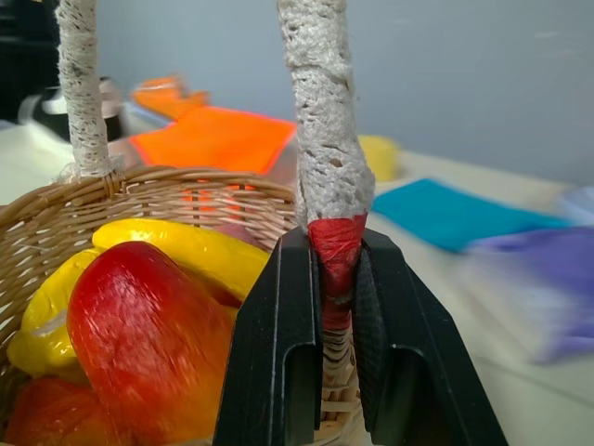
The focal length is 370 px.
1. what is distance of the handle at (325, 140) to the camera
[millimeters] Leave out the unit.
79
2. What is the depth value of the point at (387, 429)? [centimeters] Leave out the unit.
6.6
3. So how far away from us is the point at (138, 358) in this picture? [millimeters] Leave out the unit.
126
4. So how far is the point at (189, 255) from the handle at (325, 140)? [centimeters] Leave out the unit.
13.5
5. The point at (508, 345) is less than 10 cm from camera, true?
nope
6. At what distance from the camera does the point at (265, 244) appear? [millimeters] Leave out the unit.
244
